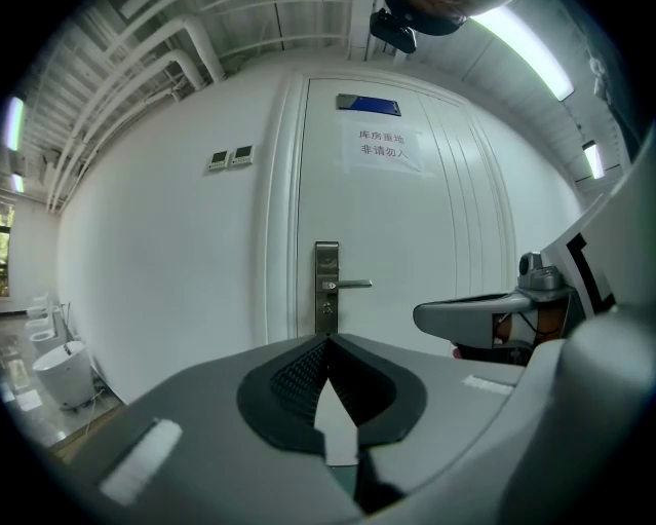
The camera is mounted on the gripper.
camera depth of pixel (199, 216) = 455 millimetres
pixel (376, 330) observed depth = 461 millimetres
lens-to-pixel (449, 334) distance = 100 millimetres
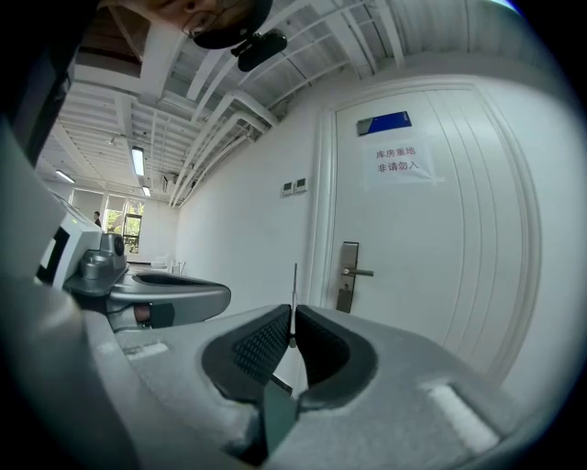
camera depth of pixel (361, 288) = 548 millimetres
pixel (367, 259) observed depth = 550 millimetres
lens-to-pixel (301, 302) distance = 718 millimetres
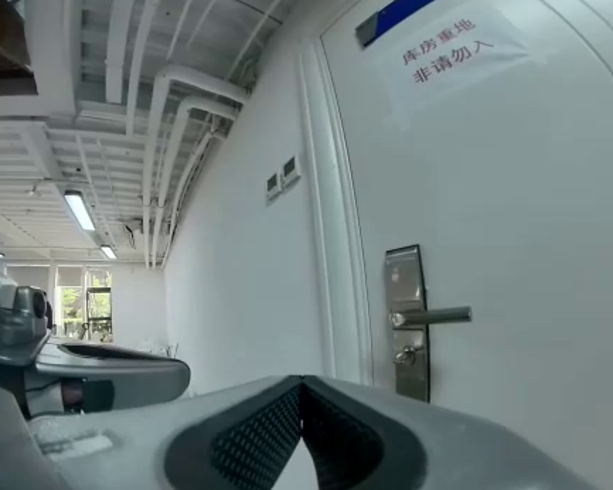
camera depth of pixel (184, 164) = 1749 millimetres
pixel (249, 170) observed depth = 956 millimetres
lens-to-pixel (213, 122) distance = 1244 millimetres
